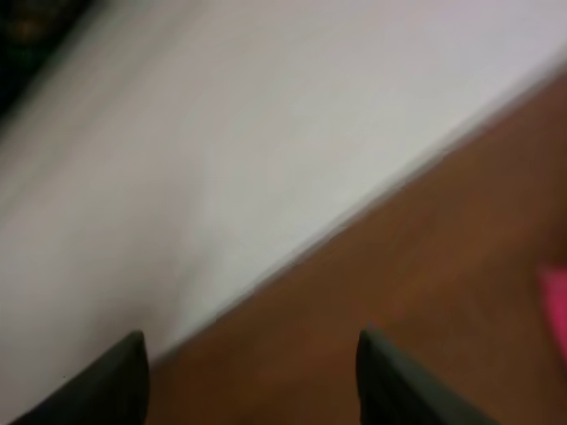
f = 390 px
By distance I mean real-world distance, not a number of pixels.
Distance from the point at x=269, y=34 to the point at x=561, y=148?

34.5 cm

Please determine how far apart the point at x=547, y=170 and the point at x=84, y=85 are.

47.0 cm

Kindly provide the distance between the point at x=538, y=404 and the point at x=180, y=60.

44.4 cm

